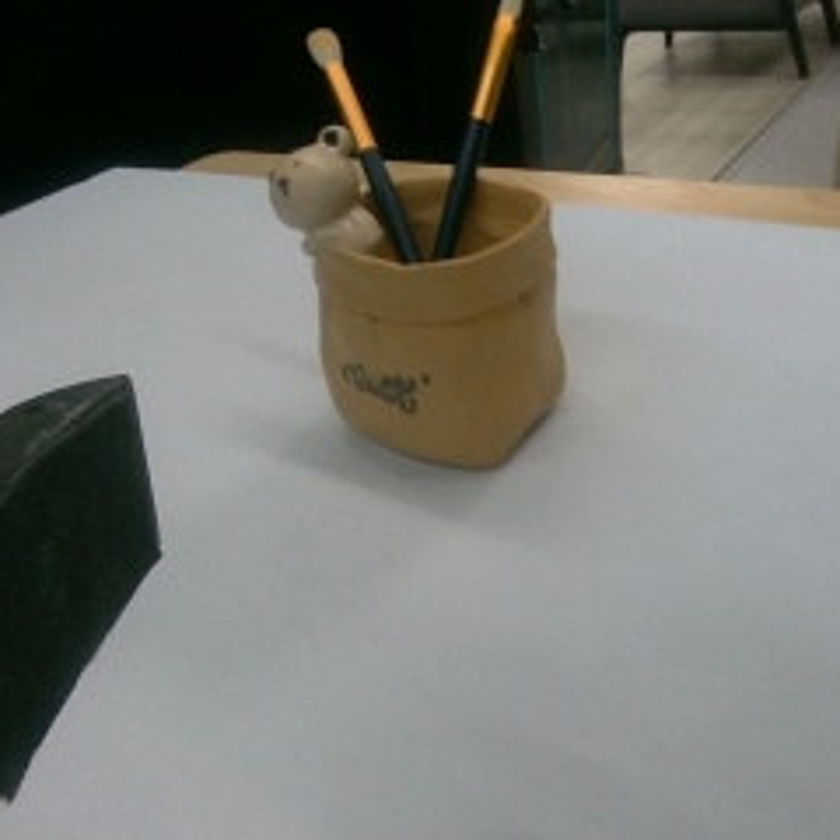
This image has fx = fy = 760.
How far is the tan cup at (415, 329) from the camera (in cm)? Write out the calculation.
True size: about 7.6 cm
Edges: (324, 337), (555, 319)
Size in the image = sqrt((555 - 324)^2 + (337 - 319)^2) = 232 px
Depth = focal length * true size / size in the image = 760 * 7.6 / 232 = 24.9 cm
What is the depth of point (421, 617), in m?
0.210
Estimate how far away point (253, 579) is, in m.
0.231
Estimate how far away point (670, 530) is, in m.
0.224
